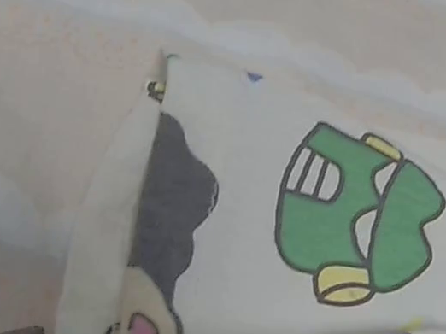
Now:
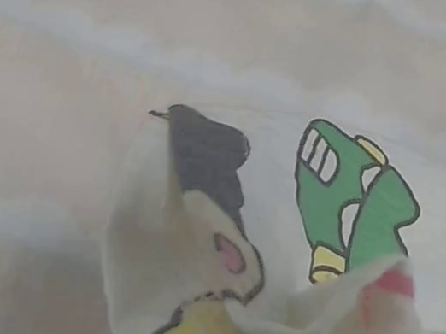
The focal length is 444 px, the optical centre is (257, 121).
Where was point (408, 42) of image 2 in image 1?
out of view
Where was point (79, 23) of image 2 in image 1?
out of view
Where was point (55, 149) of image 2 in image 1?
out of view
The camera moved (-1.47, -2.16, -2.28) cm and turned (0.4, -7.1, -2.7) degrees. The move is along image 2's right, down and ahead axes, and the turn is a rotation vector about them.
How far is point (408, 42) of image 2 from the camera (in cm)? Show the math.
In image 1: out of view, so can't triangulate
Depth by eye ≈ 20.4 cm
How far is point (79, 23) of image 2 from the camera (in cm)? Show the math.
In image 1: out of view, so can't triangulate
Depth by eye ≈ 16.2 cm
